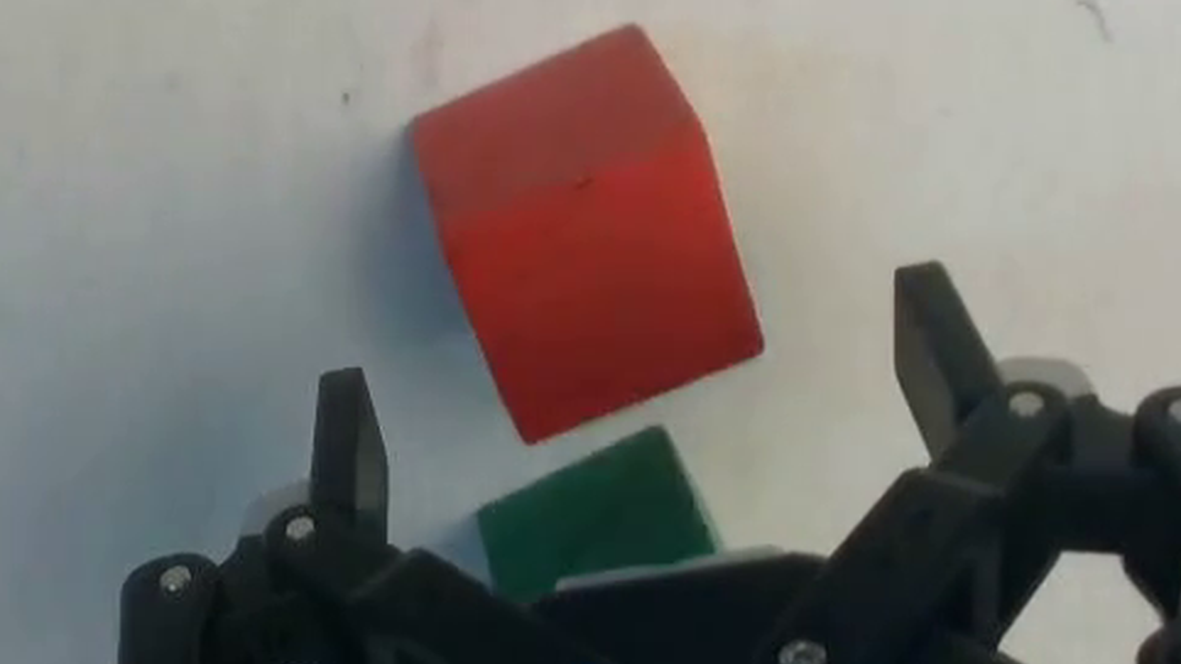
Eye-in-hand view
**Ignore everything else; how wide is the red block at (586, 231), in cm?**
It's about 4.8 centimeters across.

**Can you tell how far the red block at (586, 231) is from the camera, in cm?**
The camera is 25.5 centimeters from the red block at (586, 231).

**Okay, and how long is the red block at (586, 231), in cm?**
I make the red block at (586, 231) about 6.8 centimeters.

